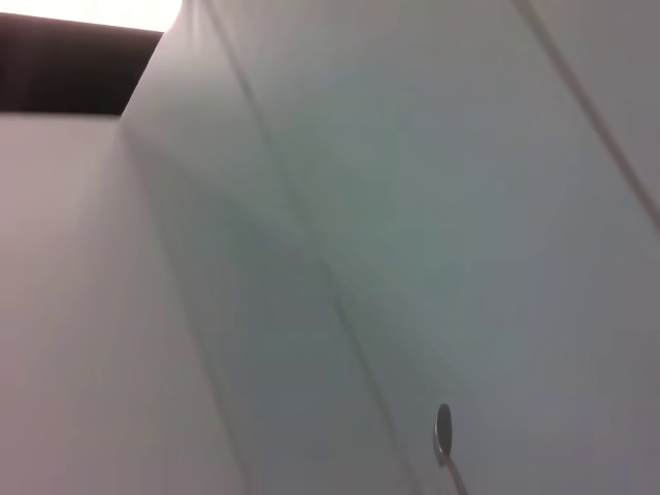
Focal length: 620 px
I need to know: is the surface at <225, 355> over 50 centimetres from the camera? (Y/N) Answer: Y
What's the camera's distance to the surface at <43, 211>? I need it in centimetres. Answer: 110.3 centimetres
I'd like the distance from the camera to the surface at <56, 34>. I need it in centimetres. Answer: 203.1 centimetres
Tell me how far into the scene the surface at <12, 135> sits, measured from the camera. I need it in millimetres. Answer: 1148 millimetres
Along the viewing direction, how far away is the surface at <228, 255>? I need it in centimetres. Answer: 102.3 centimetres
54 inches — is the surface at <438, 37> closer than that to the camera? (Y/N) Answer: Y
